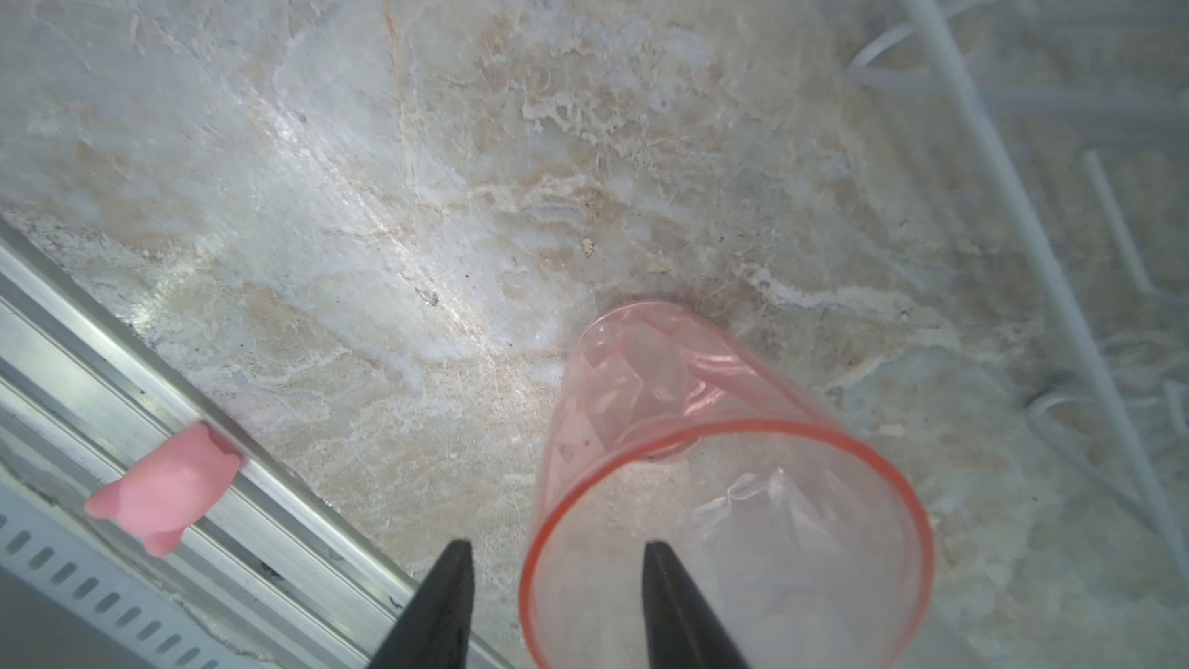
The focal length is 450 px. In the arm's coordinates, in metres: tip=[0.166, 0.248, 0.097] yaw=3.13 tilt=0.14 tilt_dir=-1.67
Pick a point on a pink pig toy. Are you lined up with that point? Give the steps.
Pink pig toy: pixel (170, 488)
Spot straight below the gripper: (549, 371)
Error right in the image ~ -0.137 m
Error up in the image ~ -0.033 m
Image right, in the arm's axes = (cos(yaw), sin(yaw)) = (cos(3.13), sin(3.13)) = (-1.000, 0.012)
Image up, in the arm's axes = (-sin(yaw), cos(yaw)) = (-0.012, -1.000)
Move = error right * image right + error up * image up = -0.137 * (-1.000, 0.012) + (-0.033) * (-0.012, -1.000) = (0.137, 0.031) m
Goal = tip + move = (0.166, 0.248) + (0.137, 0.031) = (0.303, 0.279) m
Length of the move = sqrt(0.137**2 + 0.031**2) = 0.140 m
Lined up (within 0.02 m)? 0.140 >= 0.02, so no
